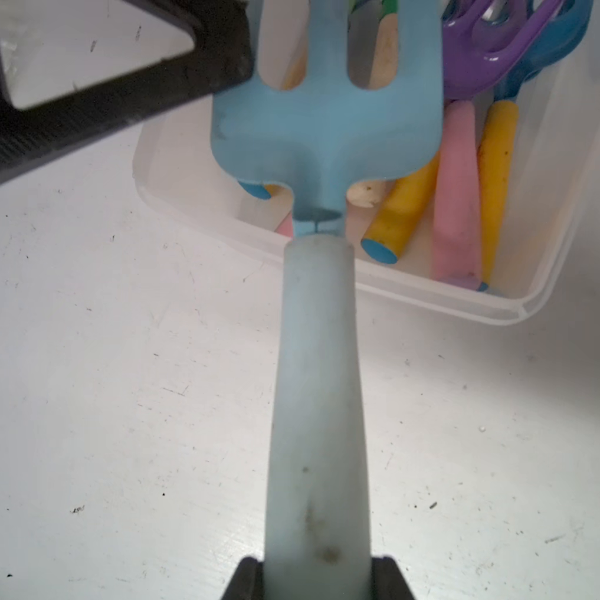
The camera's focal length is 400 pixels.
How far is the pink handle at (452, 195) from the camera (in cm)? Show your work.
True span ≈ 2.3 cm
Opposite edges: (435, 195), (479, 195)
Apparent span = 479 - 435 = 44 px
Depth = focal length × true span / apparent span = 400 × 2.3 / 44 = 20.9 cm
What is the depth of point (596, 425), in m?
0.23
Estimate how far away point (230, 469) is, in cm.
25.9
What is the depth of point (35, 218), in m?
0.30
